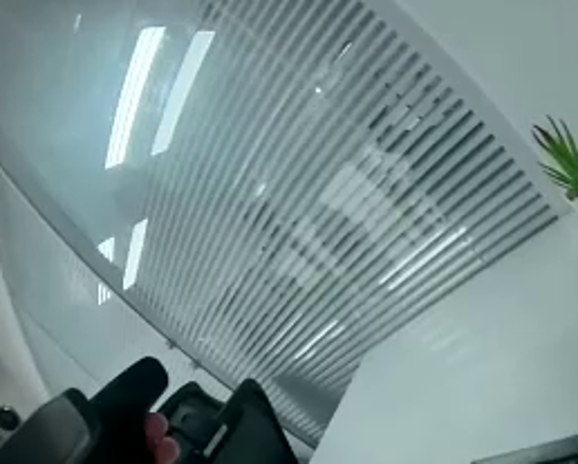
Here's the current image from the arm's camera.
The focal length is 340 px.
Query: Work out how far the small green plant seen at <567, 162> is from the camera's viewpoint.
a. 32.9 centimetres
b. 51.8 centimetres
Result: a
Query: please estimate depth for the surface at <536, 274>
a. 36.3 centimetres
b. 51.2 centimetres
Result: a
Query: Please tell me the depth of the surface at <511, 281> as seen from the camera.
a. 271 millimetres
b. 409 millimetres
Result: b
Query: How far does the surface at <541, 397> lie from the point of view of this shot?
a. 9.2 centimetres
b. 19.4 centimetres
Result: b
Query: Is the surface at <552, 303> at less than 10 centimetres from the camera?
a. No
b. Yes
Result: a
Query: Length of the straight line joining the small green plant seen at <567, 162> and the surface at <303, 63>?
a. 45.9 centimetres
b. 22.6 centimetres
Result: a
